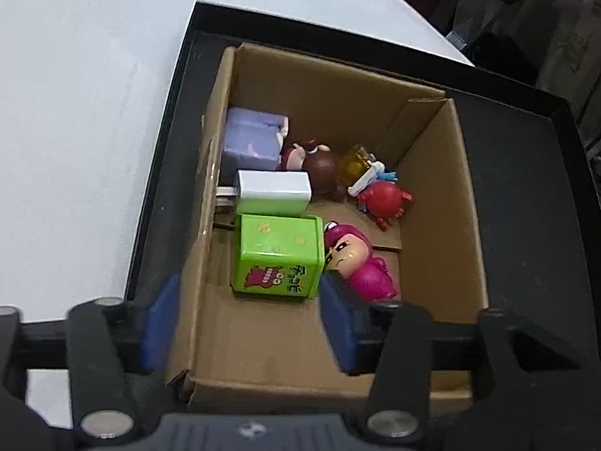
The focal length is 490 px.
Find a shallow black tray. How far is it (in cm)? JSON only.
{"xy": [544, 243], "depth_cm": 36.7}
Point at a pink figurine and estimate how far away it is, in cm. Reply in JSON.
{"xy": [348, 249], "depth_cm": 28.4}
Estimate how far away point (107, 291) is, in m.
0.27
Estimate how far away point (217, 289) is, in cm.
28.5
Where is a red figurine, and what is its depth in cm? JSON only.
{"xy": [385, 202], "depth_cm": 31.4}
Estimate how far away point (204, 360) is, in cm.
26.0
